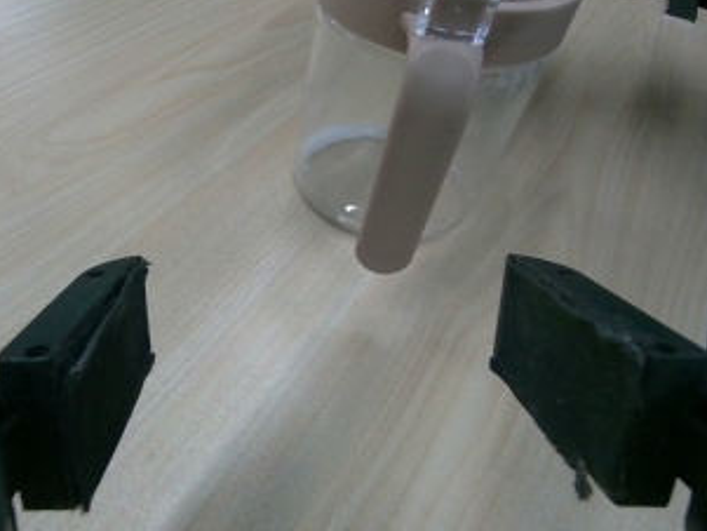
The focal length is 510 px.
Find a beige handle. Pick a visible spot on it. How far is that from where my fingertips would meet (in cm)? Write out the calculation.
Where the fingertips would meet: pixel (327, 283), depth ~ 11.4 cm
Beige handle: pixel (440, 78), depth ~ 11.9 cm
Ahead = object depth - fingertip depth = 11.9 - 11.4 = 0.5 cm
Right of the fingertips ~ 2.7 cm
Down from the fingertips ~ -4.7 cm
Total distance = sqrt(ahead**2 + right**2 + down**2) = sqrt(0.5**2 + 2.7**2 + (-4.7)**2) = 5.4 cm
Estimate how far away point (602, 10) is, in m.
0.383
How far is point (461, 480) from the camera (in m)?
0.142
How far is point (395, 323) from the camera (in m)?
0.176
